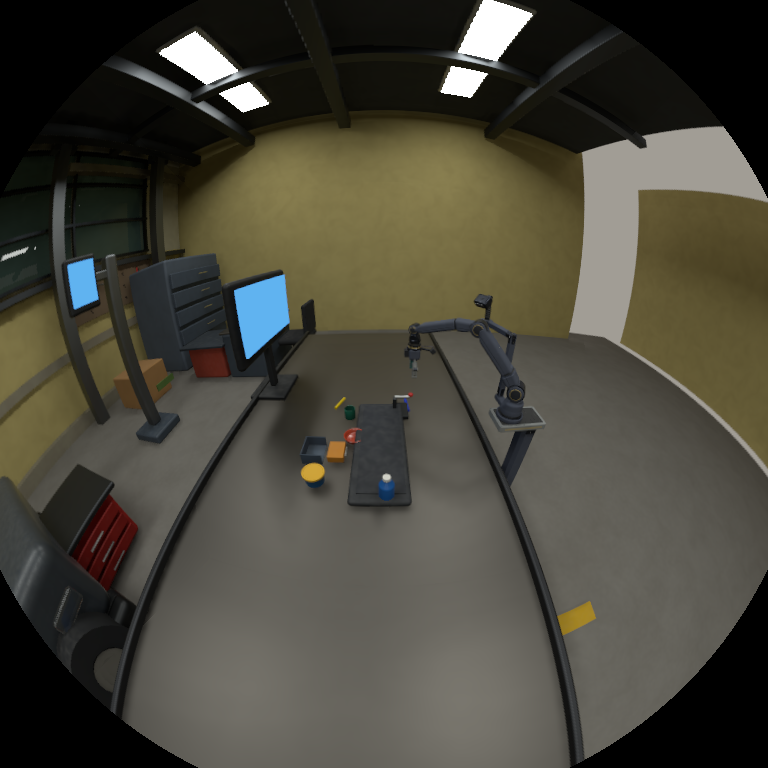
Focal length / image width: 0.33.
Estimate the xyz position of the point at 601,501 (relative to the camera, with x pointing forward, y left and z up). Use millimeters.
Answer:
(1535, -1936, -1046)

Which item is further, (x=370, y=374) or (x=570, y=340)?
(x=570, y=340)

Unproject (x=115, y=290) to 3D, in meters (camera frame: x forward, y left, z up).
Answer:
(1.475, 2.779, 0.968)

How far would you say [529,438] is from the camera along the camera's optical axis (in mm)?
1122

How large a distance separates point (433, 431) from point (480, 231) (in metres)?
5.042

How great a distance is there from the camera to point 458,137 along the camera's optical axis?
133.89 inches

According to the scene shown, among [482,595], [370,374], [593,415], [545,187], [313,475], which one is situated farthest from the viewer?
[545,187]

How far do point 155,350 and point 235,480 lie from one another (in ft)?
15.797

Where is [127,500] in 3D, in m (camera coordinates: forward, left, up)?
(1.399, 2.479, -1.126)

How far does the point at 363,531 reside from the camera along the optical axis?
75.2cm

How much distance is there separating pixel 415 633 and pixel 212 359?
165.43 inches

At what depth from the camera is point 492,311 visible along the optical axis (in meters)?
5.326

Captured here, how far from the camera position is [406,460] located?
3.323 ft

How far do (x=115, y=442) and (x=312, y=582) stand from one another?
3.681 metres

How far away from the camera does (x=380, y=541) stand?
71.9cm

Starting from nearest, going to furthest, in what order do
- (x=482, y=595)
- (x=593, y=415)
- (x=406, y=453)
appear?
(x=482, y=595) → (x=406, y=453) → (x=593, y=415)

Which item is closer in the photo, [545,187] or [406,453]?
[406,453]

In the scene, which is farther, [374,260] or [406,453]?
[374,260]

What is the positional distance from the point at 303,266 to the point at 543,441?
5223 millimetres

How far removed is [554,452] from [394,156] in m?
5.664

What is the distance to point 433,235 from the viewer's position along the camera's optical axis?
4554mm

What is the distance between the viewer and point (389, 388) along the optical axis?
1579 mm

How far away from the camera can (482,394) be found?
3.170 metres
